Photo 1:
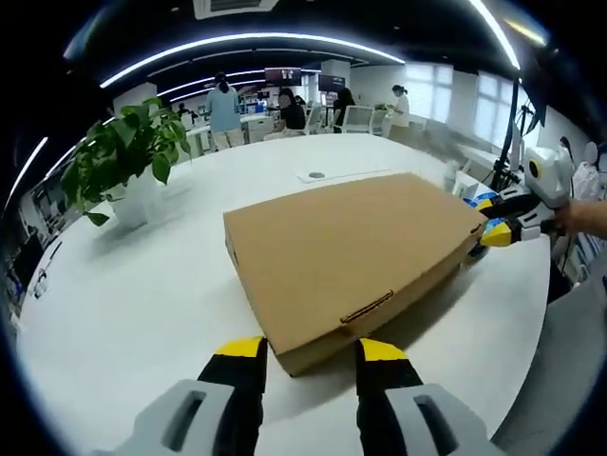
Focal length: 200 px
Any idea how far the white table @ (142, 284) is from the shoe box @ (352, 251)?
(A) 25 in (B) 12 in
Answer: B
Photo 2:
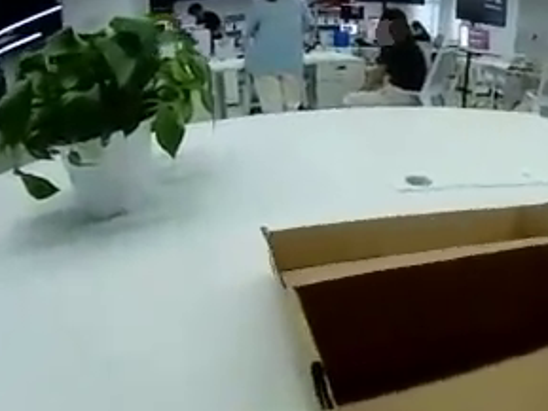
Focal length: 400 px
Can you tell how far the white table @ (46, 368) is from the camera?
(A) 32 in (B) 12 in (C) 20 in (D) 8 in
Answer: B
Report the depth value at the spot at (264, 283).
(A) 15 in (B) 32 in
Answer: A
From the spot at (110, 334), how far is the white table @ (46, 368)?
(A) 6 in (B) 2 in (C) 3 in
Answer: C
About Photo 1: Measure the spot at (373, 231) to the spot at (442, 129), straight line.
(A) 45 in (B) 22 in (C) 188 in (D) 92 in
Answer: C
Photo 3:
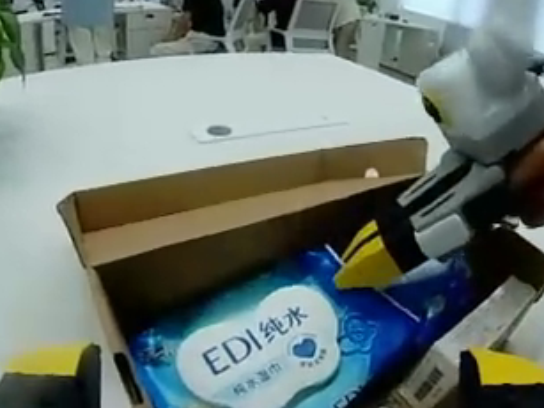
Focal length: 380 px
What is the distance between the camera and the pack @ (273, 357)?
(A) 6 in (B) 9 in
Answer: B
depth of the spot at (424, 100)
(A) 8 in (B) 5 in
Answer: A
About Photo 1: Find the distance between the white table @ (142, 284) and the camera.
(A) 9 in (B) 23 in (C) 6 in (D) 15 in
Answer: A
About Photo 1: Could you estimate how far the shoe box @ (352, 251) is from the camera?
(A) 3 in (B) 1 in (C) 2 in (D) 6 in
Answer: D
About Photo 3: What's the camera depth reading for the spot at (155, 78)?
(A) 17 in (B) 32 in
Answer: B
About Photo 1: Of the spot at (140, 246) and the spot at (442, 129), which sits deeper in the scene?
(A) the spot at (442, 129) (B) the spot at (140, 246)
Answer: A
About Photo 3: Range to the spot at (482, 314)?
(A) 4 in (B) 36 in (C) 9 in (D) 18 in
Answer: C
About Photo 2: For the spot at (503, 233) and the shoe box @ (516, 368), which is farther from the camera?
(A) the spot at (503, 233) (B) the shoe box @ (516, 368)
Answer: A
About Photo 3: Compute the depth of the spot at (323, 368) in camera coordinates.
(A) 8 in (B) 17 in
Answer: A
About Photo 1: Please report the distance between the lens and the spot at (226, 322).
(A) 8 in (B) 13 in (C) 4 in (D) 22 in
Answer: A
